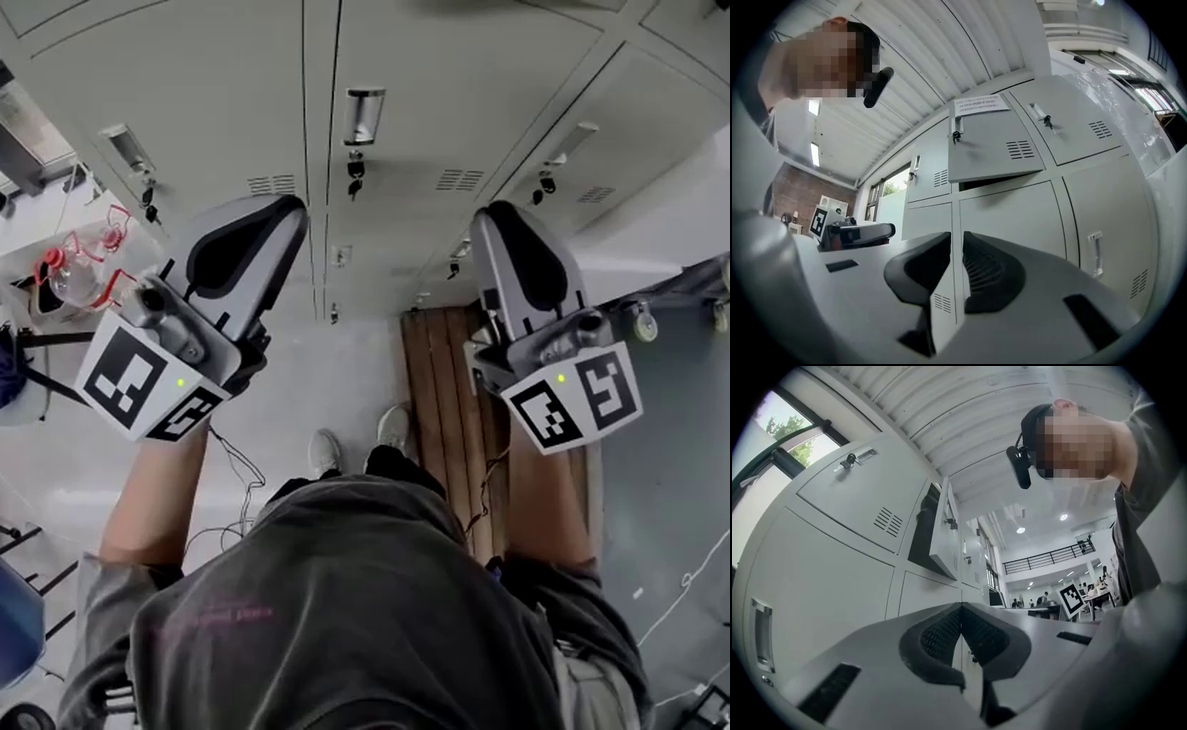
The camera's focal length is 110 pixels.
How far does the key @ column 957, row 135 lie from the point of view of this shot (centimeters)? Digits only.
31.0

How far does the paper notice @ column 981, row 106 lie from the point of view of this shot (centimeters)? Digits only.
39.0

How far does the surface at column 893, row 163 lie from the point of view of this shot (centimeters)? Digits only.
227.2

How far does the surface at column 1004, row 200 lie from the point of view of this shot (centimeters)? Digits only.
26.9

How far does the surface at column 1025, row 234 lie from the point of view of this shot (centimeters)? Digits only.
21.3

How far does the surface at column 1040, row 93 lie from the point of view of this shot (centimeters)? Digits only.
31.0

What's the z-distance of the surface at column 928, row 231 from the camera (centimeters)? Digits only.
36.1

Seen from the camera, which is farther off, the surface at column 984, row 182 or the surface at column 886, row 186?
surface at column 886, row 186

